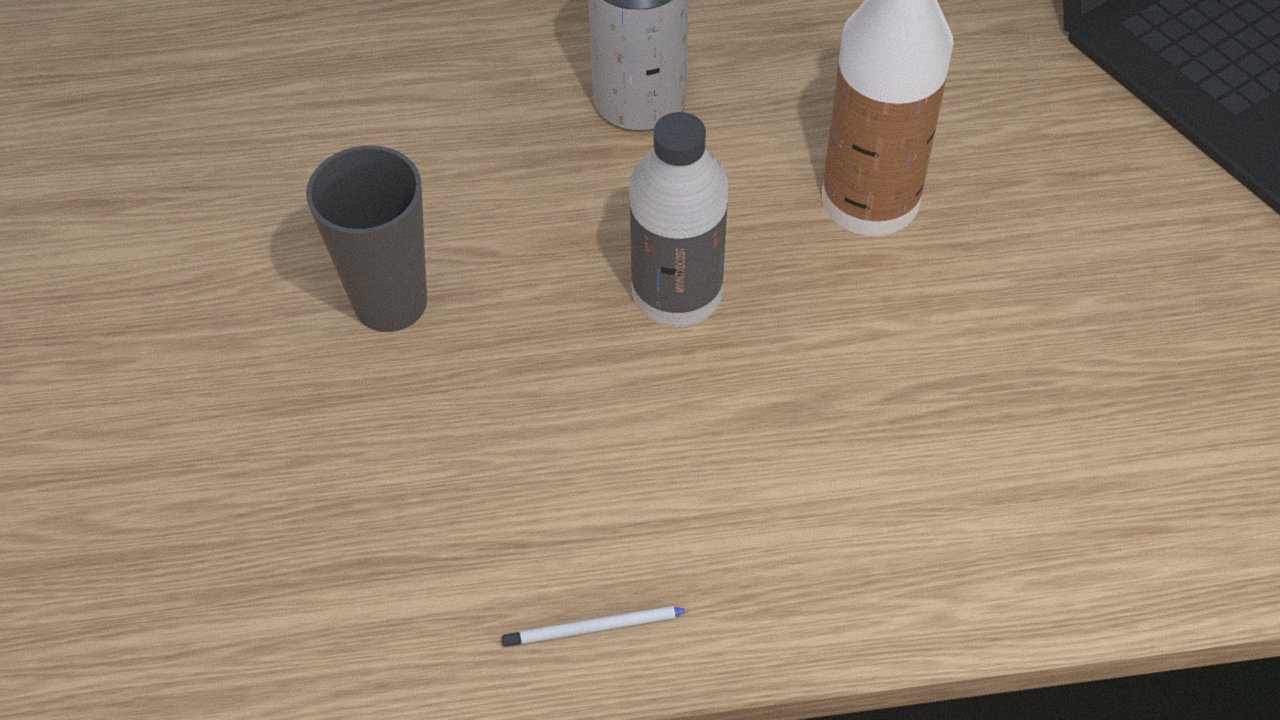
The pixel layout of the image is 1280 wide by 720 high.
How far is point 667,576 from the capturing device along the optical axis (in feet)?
3.006

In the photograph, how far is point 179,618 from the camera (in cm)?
90.4

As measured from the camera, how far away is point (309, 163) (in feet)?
3.601

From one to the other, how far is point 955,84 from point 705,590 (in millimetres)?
439

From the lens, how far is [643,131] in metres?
1.111

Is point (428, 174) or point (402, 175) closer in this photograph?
point (402, 175)

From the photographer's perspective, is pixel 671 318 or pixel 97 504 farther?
pixel 671 318

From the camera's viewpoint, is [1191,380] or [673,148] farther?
[1191,380]

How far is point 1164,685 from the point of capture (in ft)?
6.117

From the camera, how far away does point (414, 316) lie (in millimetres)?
1014

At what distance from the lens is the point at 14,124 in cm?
112.1

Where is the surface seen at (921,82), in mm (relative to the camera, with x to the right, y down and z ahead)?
(167, -164, 941)

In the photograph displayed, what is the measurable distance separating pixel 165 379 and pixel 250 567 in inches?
5.90

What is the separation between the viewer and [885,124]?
968mm

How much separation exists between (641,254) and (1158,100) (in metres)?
0.403

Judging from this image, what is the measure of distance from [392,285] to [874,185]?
0.311 m

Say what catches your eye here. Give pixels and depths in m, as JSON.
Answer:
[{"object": "cup", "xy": [381, 252], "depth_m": 0.938}]

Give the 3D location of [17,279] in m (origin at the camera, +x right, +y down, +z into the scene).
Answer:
(-0.409, -0.053, 1.043)
